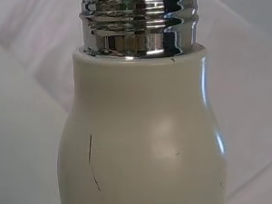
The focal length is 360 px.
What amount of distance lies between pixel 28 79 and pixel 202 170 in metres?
0.581

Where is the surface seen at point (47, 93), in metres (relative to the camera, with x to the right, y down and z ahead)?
(-0.164, -0.016, 0.663)

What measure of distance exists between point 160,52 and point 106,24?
19 millimetres

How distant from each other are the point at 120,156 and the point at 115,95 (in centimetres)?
2.0

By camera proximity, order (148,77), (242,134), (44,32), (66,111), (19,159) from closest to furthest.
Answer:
(148,77) < (19,159) < (242,134) < (66,111) < (44,32)

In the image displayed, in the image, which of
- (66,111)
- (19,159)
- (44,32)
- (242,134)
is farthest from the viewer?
(44,32)

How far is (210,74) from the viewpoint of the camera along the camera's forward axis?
1.964 ft

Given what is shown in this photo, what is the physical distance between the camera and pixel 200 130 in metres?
0.124

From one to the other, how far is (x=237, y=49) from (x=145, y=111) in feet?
1.642

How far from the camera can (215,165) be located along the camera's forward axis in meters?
0.129

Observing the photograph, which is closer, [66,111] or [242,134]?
[242,134]

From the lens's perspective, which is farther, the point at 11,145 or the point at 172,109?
the point at 11,145

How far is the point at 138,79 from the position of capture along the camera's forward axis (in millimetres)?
113

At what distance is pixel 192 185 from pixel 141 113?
31mm

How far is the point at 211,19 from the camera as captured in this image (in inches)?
23.65

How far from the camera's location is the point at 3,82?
1.901 ft

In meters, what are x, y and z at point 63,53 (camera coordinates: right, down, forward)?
(-0.140, -0.094, 0.702)

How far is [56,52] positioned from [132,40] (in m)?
0.620

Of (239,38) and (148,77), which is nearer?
(148,77)

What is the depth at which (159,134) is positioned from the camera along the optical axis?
0.117 metres

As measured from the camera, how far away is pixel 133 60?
0.113 m

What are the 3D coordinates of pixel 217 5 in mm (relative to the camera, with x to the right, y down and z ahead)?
(135, -159, 603)

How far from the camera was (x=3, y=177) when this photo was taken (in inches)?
15.24
